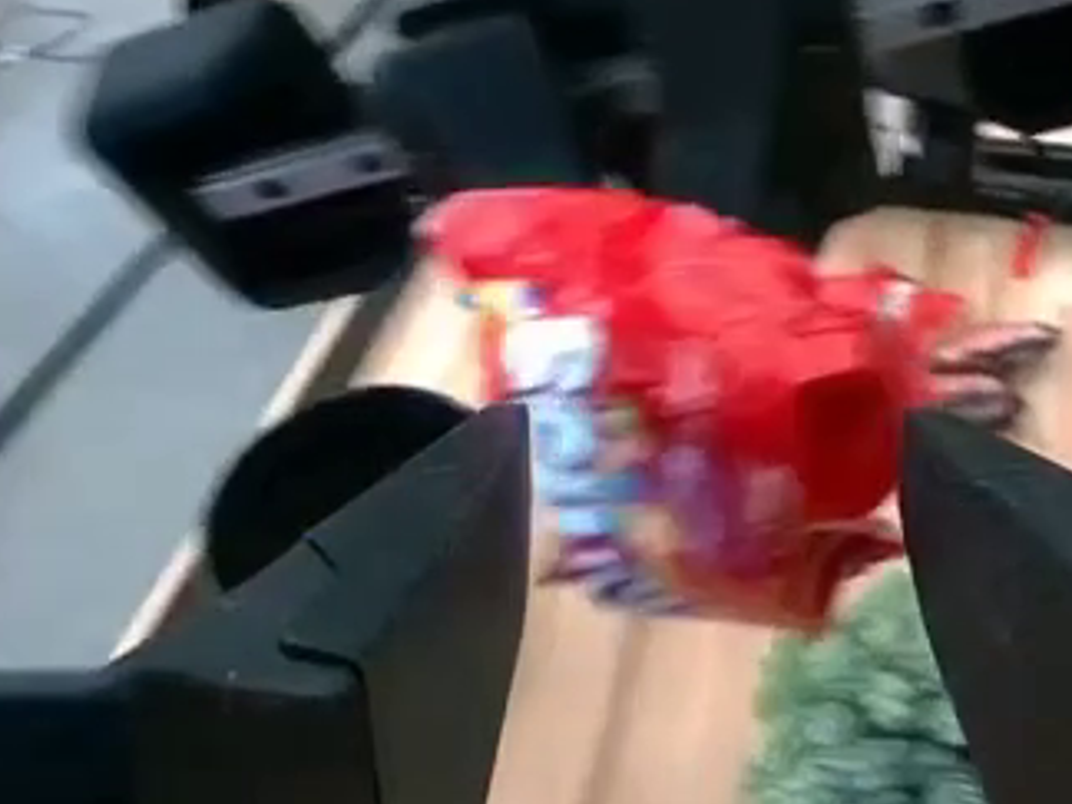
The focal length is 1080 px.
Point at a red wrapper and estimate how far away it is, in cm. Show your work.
Location: (713, 368)
Edges: (608, 599), (707, 214)
Size in the image = sqrt((707 - 608)^2 + (599 - 214)^2) = 398 px
Actual size ≈ 4.5 cm
Distance = focal length * actual size / size in the image = 1080 * 4.5 / 398 = 12.2 cm
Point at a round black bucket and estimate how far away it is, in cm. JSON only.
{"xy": [352, 438], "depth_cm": 57.3}
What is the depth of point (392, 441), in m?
0.58
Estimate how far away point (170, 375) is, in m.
1.92
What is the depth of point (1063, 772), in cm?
7.6
